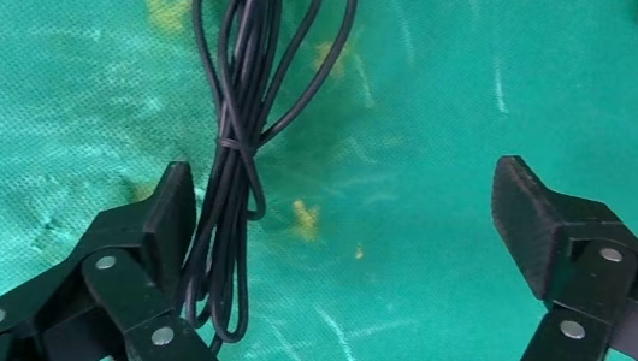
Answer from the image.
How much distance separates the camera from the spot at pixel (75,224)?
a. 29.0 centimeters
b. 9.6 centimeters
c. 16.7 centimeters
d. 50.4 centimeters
c

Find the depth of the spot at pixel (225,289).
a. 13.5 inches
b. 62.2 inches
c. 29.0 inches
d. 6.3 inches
d

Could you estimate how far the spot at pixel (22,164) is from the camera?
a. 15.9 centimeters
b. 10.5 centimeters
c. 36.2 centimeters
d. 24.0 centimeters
a

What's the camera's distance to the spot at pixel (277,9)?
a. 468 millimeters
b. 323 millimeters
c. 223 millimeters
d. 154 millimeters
d

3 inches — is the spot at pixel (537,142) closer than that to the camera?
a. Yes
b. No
b

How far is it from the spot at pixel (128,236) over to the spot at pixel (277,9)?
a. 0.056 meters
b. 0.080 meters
b

